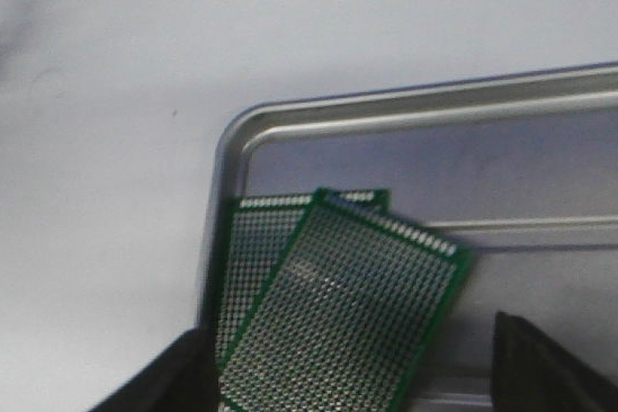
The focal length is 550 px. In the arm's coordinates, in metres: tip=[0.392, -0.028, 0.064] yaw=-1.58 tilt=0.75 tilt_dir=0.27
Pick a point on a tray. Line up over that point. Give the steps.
Tray: at (567, 173)
Going straight down, the gripper lands at: (404, 380)
Gap right in the picture ~ 0.055 m
Gap up in the picture ~ 0.061 m
Picture right, in the arm's axes = (cos(yaw), sin(yaw)) = (cos(-1.58), sin(-1.58)) = (-0.009, -1.000)
Picture up, in the arm's axes = (-sin(yaw), cos(yaw)) = (1.000, -0.009)
Move = gap right * picture right + gap up * picture up = 0.055 * (-0.009, -1.000) + 0.061 * (1.000, -0.009) = (0.061, -0.056) m
New position = tip + move = (0.392, -0.028) + (0.061, -0.056) = (0.453, -0.084) m
Length of the move = sqrt(0.061**2 + (-0.056)**2) = 0.083 m
Lined up already (within 0.02 m)? 0.083 >= 0.02, so no
